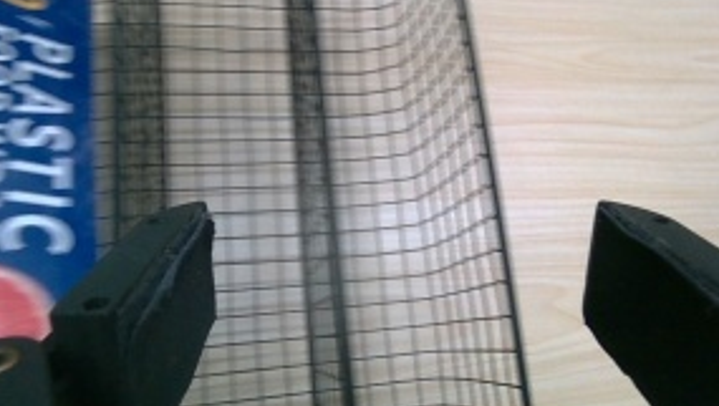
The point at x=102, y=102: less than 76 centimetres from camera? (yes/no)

yes

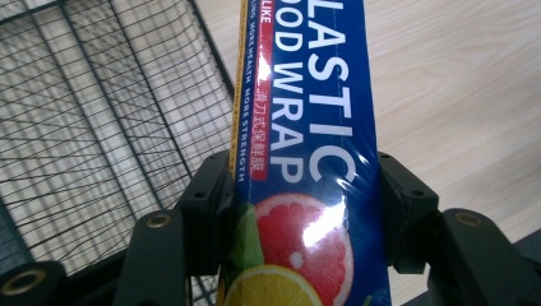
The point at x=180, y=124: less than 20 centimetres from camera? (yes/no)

no

